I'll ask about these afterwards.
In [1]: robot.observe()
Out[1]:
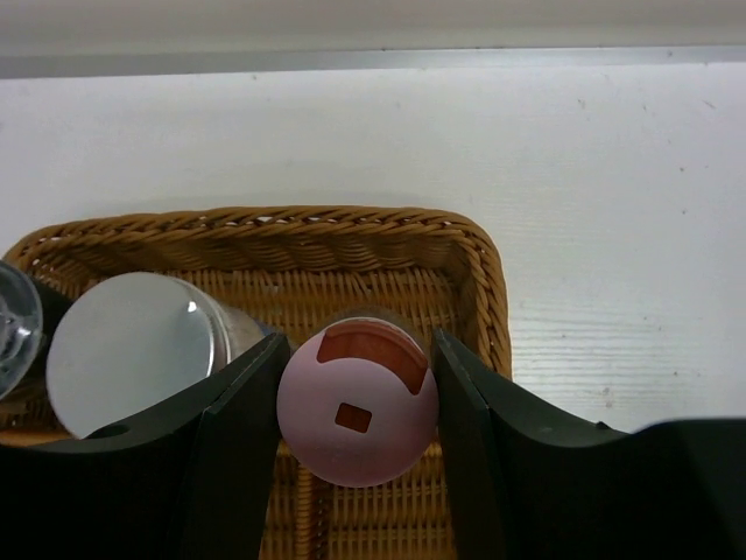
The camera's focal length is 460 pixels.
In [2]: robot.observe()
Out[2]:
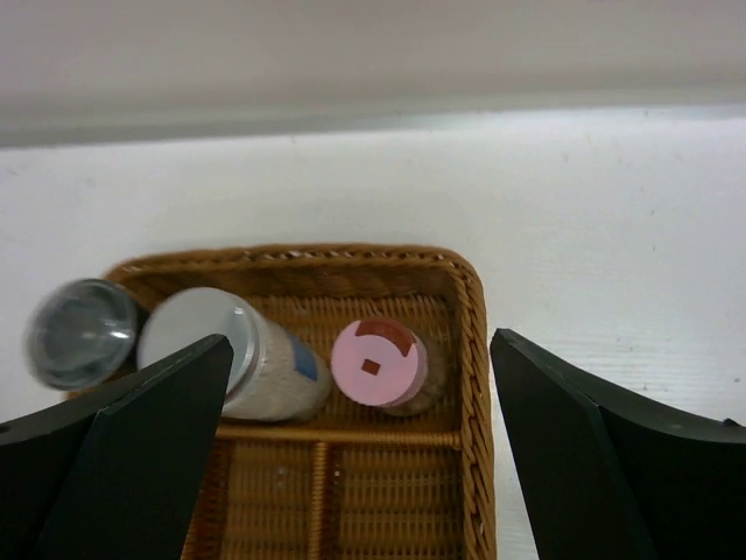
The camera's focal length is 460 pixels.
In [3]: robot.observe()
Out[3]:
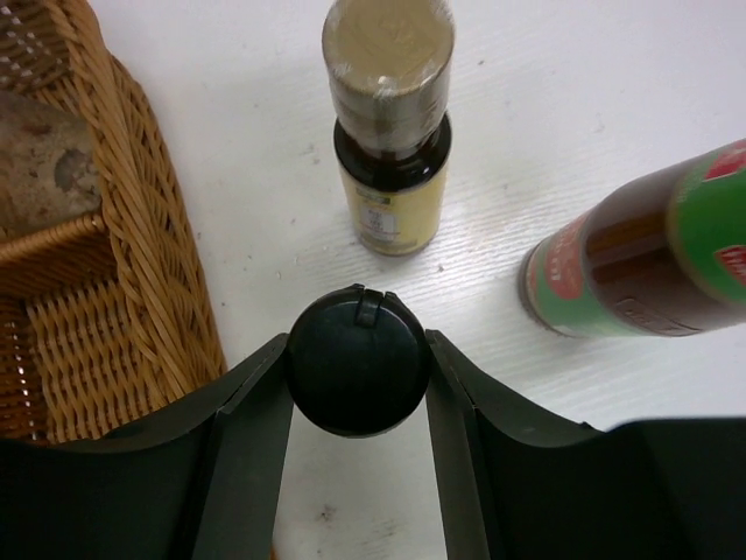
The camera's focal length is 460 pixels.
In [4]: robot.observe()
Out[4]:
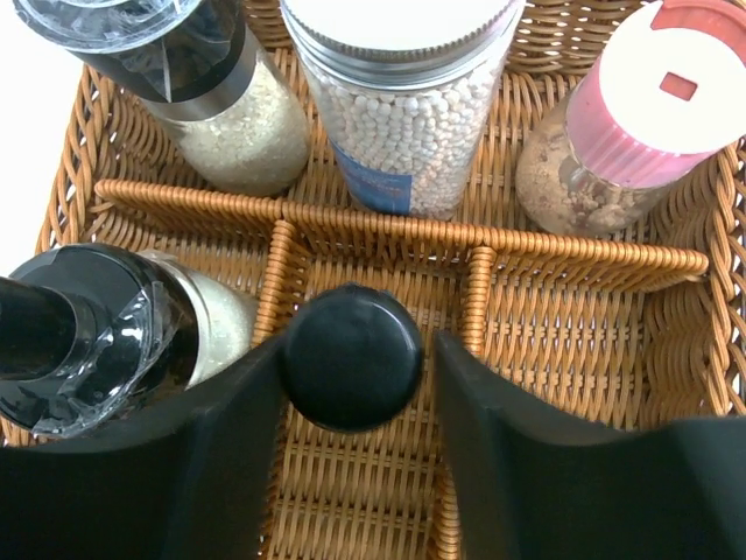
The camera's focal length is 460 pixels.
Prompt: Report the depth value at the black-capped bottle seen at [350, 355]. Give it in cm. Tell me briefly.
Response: The camera is separated from the black-capped bottle seen at [350, 355] by 12.6 cm.

